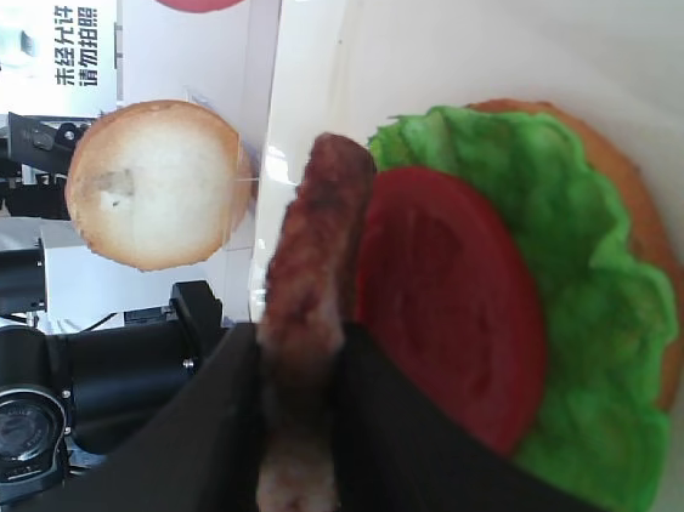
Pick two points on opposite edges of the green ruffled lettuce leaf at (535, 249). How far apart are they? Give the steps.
Actual size ≈ 9.1 cm
Endpoints: (470, 109), (652, 500)
Apparent size = √((652 - 470)² + (500 - 109)²) = 431 px
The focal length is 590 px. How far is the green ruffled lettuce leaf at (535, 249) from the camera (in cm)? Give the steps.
Distance from the camera = focal length × actual size / apparent size = 590 × 9.1 / 431 = 12.5 cm
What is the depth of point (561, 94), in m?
0.147
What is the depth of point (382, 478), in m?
0.066
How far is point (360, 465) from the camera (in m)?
0.082
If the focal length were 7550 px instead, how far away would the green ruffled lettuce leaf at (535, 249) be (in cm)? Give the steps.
Distance from the camera = focal length × actual size / apparent size = 7550 × 9.1 / 431 = 159.4 cm
